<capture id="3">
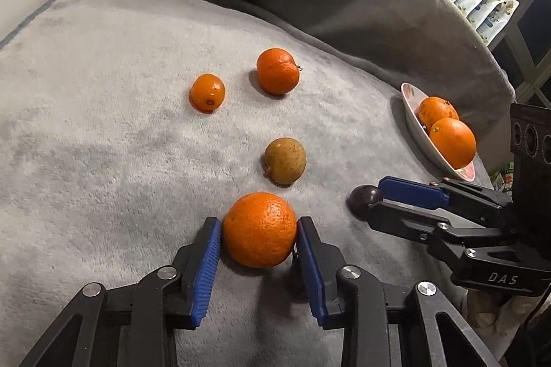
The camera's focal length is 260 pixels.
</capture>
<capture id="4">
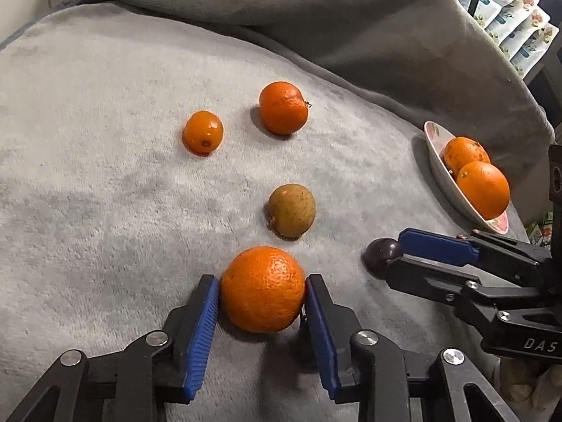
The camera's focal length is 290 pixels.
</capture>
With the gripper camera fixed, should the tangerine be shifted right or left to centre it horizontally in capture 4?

left

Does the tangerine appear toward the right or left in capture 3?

right

